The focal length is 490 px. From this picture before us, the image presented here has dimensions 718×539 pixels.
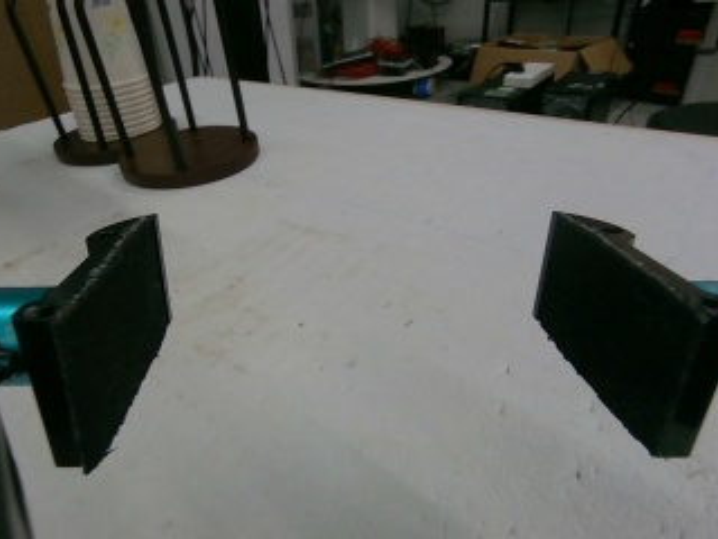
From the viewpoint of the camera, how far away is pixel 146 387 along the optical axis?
6.85 inches

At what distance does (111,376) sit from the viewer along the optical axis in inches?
2.94

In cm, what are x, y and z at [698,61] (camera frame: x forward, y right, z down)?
(215.1, 140.4, -86.3)

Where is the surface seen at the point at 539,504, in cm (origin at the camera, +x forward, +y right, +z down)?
(13.6, 4.8, 6.3)

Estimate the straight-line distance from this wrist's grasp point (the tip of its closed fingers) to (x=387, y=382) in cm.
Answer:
7.1

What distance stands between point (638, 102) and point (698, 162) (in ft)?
7.915

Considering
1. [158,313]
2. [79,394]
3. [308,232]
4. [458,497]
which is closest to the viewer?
[79,394]

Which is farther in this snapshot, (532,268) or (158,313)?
(532,268)

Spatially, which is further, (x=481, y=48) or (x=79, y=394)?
(x=481, y=48)

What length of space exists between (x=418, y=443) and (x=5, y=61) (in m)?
1.877

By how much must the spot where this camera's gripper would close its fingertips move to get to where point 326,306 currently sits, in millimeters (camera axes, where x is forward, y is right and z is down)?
(99, -13, 10)

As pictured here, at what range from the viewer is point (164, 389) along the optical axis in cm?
17.4

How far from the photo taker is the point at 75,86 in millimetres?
369

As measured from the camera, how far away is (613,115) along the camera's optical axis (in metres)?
2.148

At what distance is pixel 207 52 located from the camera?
128.4 centimetres

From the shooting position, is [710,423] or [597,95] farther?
[597,95]

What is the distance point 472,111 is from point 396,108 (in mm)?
68

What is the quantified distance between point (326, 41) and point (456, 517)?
123.45 inches

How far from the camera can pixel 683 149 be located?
1.094ft

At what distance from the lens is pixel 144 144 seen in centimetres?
37.8

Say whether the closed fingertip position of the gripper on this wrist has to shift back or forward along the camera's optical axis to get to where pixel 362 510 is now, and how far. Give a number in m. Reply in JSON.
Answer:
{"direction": "forward", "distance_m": 0.022}

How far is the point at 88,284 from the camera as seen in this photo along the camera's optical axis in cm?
7.1

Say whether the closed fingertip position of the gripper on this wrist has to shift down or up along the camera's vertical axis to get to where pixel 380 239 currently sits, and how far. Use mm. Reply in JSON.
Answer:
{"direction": "up", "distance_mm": 22}

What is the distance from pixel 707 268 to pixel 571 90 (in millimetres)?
1487

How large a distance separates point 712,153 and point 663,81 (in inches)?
93.80

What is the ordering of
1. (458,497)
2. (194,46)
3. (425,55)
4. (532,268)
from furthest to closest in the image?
(425,55) → (194,46) → (532,268) → (458,497)

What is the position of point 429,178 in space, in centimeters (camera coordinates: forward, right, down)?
(31.8, 4.4, -5.8)
